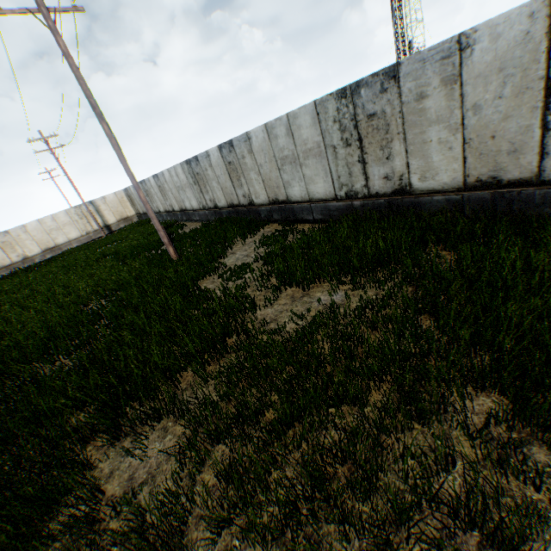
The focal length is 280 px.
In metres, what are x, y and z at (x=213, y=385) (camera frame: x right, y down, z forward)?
(-1.05, 1.84, 4.63)

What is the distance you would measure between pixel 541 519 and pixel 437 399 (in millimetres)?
1186

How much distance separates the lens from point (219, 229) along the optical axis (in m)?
13.4

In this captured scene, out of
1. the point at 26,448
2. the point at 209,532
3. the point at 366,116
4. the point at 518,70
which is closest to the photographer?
the point at 209,532

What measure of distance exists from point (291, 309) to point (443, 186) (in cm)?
468

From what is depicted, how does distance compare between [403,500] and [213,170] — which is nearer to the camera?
[403,500]

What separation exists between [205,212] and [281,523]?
54.2 feet

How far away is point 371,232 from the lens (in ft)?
23.3

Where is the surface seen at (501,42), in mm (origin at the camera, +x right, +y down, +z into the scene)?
(3890, -4009, 4742)

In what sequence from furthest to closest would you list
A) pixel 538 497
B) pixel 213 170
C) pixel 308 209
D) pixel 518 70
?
1. pixel 213 170
2. pixel 308 209
3. pixel 518 70
4. pixel 538 497

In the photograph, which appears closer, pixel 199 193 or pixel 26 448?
pixel 26 448

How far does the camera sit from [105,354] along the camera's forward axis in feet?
20.4

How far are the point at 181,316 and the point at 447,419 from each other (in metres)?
5.54

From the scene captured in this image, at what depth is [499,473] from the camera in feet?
7.40

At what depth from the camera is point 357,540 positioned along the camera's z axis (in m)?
2.39

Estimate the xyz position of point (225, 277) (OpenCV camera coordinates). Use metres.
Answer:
(-1.53, 0.07, 8.54)

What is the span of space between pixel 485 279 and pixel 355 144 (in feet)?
17.3

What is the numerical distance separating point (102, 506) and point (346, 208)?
8715 millimetres

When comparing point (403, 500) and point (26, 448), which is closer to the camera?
point (403, 500)

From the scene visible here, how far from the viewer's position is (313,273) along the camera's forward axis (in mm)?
6402

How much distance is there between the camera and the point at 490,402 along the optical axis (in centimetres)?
302

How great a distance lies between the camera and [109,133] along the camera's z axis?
30.5ft

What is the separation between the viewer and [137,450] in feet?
13.0
